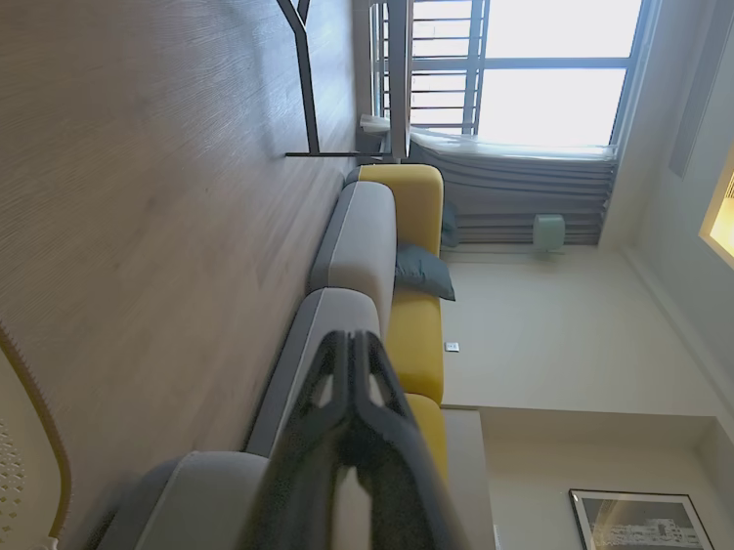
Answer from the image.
As for pixel (324, 130) and pixel (543, 216), the farther away is pixel (543, 216).
Seen from the camera, pixel (497, 337) lies at a depth of 2.94 m.
The estimated depth of pixel (57, 92) from the camera is 0.67 m.
In this image, the depth of pixel (529, 499) is roughly 2.30 m.
